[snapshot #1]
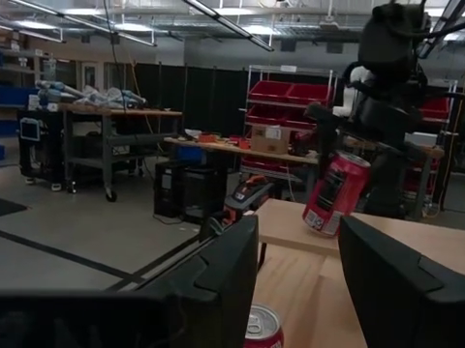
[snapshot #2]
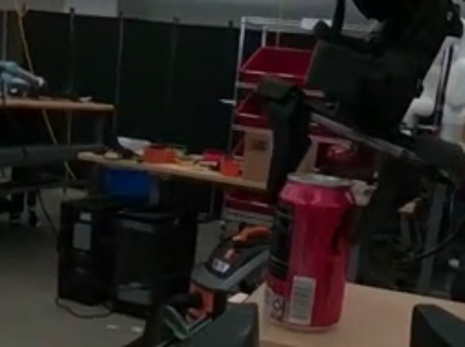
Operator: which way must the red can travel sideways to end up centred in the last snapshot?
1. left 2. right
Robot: 1
